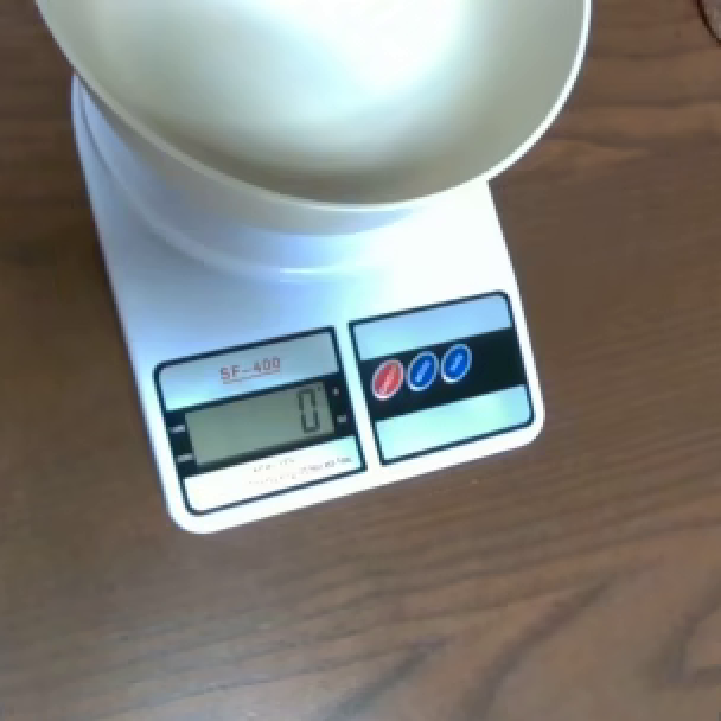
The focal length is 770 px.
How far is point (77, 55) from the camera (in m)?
0.196
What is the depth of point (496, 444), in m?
0.306
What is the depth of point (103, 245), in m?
0.270
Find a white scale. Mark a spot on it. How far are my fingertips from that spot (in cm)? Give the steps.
Where the fingertips would meet: pixel (354, 700), depth ≈ 9.5 cm
White scale: pixel (333, 356), depth ≈ 28.7 cm
Ahead = object depth - fingertip depth = 28.7 - 9.5 = 19.2 cm
Right of the fingertips ≈ -1.0 cm
Down from the fingertips ≈ -6.0 cm
Straight-line distance = √(ahead² + right² + down²) = √(19.2² + (-1.0)² + (-6.0)²) = 20.1 cm
